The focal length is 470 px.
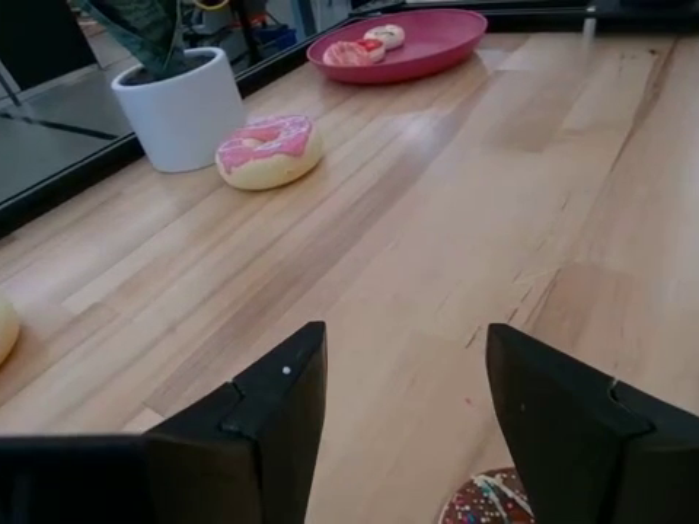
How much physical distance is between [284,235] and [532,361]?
236 mm

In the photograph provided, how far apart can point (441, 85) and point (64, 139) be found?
365.3cm

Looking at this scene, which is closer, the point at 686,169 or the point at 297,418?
the point at 297,418

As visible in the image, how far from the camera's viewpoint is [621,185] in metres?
0.28

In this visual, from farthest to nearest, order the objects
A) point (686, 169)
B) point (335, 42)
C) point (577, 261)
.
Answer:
point (335, 42), point (686, 169), point (577, 261)

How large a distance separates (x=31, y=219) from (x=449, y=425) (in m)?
0.38

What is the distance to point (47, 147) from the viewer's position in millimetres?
3298

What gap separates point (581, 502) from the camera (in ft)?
0.22

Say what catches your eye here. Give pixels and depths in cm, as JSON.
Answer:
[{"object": "small sprinkled donut", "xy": [492, 501], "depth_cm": 13.7}]

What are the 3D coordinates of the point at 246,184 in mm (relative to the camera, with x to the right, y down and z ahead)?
(-75, -57, 349)

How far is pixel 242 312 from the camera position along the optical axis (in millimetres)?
254

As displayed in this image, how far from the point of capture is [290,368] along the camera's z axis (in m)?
0.08

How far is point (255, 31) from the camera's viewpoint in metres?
3.27

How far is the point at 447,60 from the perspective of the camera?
0.46 meters

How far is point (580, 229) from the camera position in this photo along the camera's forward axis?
25.2 cm

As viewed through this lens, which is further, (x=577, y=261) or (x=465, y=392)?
(x=577, y=261)

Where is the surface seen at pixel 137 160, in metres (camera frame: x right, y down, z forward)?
(-0.199, -0.095, 0.451)

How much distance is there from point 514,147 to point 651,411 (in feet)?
0.98
